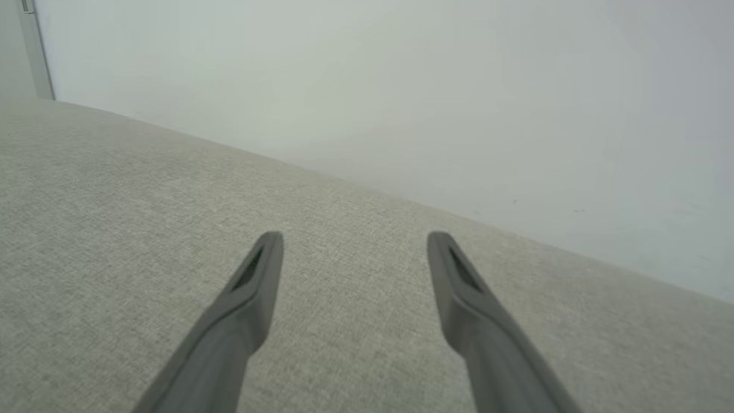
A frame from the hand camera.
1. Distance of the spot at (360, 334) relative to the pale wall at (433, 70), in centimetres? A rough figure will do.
38 cm
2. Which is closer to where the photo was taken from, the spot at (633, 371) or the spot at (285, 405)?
The spot at (285, 405)
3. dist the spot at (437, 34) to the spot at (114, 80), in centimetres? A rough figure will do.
63 cm
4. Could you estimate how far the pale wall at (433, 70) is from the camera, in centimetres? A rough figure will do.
45 cm
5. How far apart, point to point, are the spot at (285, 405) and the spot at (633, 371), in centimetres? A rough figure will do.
16 cm
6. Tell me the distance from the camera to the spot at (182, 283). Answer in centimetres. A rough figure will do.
17 cm
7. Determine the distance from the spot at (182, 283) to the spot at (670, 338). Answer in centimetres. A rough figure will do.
26 cm
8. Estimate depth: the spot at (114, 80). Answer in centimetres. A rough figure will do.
68 cm
